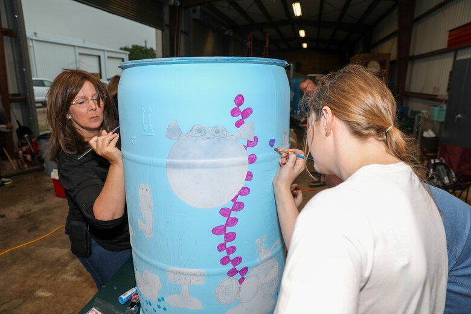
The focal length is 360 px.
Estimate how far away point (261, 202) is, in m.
1.135
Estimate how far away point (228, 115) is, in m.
1.037
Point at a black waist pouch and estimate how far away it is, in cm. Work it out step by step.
Position in the image: (80, 238)
Endpoints: (76, 220), (83, 256)
Size in the image = sqrt((83 - 76)^2 + (256 - 220)^2) = 37 px
Actual size: about 16.0 cm
Distance = focal length * actual size / size in the image = 360 * 16.0 / 37 = 155.7 cm
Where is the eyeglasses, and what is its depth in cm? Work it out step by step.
Position in the image: (84, 102)
Endpoints: (70, 104), (102, 100)
Size in the image = sqrt((102 - 70)^2 + (104 - 100)^2) = 32 px
Actual size: about 13.4 cm
Distance = focal length * actual size / size in the image = 360 * 13.4 / 32 = 150.8 cm
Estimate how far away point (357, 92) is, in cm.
99.9
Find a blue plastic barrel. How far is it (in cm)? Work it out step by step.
Position in the image: (203, 182)
Endpoints: (200, 58), (209, 312)
Size in the image = sqrt((209 - 200)^2 + (312 - 58)^2) = 254 px
Actual size: about 77.7 cm
Distance = focal length * actual size / size in the image = 360 * 77.7 / 254 = 110.1 cm
